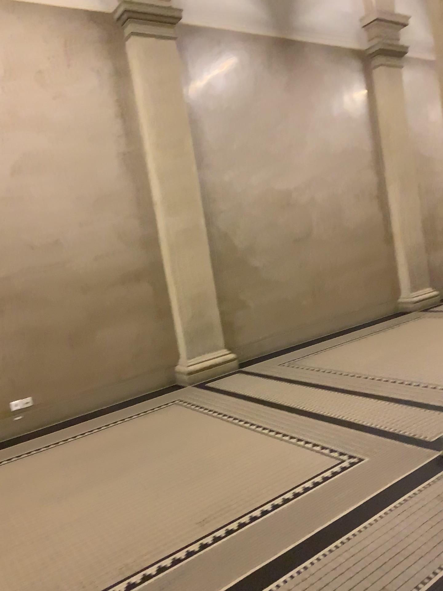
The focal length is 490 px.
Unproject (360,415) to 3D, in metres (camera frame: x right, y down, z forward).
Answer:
(1.09, 0.99, 3.83)

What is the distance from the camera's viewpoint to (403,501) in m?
2.51

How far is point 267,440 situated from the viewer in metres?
3.66

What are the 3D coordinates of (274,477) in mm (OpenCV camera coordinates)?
(334, 1165, 3033)

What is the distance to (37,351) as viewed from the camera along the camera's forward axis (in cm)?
492

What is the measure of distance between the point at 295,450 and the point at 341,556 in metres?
1.23

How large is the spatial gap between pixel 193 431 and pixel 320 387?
52.0 inches

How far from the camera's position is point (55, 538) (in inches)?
107

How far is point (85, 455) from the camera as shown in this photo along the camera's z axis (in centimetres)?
395

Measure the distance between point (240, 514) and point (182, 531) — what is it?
0.32 meters

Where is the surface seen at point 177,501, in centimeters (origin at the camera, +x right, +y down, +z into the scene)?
(-25, 126, 293)

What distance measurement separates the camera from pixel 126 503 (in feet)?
9.86

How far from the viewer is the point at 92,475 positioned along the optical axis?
11.6ft

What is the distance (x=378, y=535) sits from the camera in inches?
89.5

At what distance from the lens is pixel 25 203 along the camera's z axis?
4.89 m
